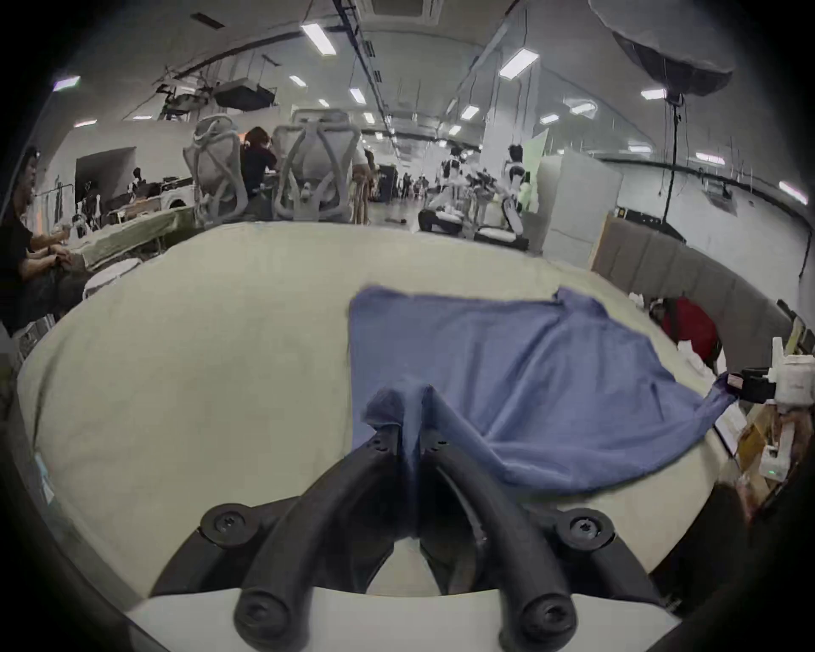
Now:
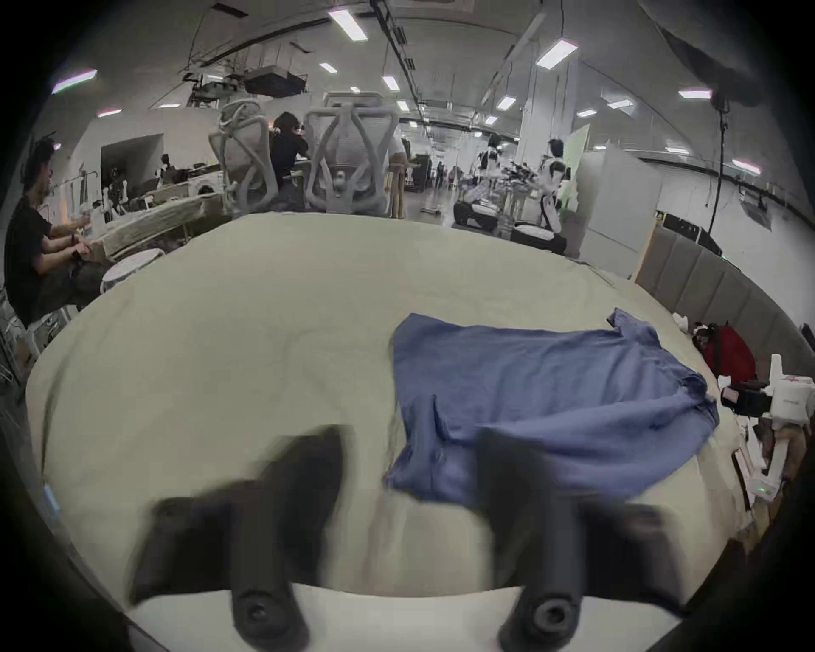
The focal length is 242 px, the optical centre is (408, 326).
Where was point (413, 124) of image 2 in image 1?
[379, 135]
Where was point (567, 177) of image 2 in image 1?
[526, 180]
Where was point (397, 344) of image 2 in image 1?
[355, 312]
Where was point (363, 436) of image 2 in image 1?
[325, 371]
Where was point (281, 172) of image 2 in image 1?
[250, 185]
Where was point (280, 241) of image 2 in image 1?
[254, 245]
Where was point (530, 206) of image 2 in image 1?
[492, 210]
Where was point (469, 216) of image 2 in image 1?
[433, 222]
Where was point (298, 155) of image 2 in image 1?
[267, 169]
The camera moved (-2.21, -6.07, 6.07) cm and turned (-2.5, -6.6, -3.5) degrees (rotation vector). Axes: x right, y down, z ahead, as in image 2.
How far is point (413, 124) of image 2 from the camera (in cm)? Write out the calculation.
Same point in image 1: (379, 135)
Lens distortion: too large to triangulate
Estimated depth ≈ 501.5 cm
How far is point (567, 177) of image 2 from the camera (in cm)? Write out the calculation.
Same point in image 1: (526, 180)
Lens distortion: too large to triangulate
Estimated depth ≈ 209.5 cm
